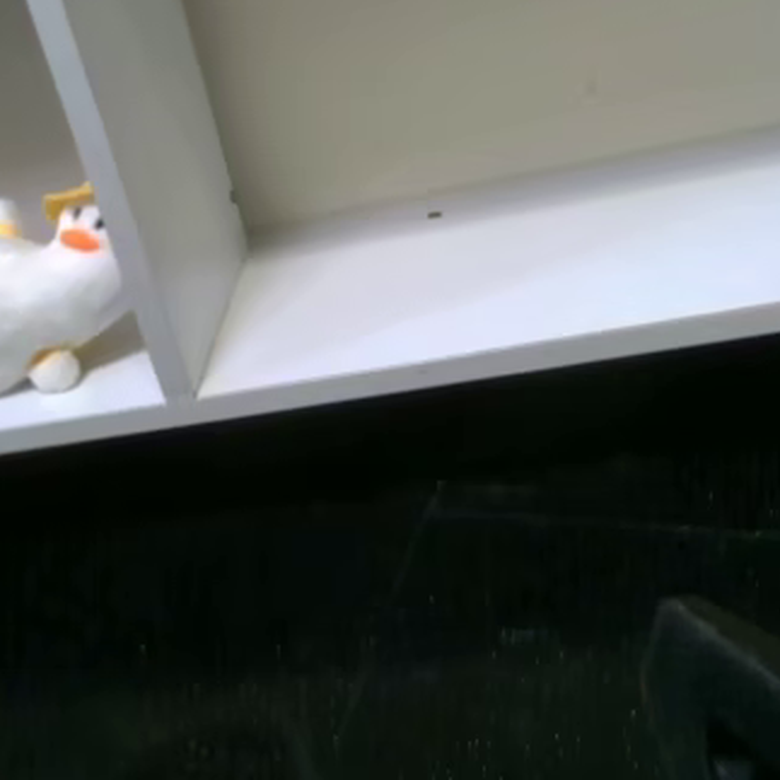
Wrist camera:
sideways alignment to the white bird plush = 12.6 centimetres to the left
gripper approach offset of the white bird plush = 23.6 centimetres
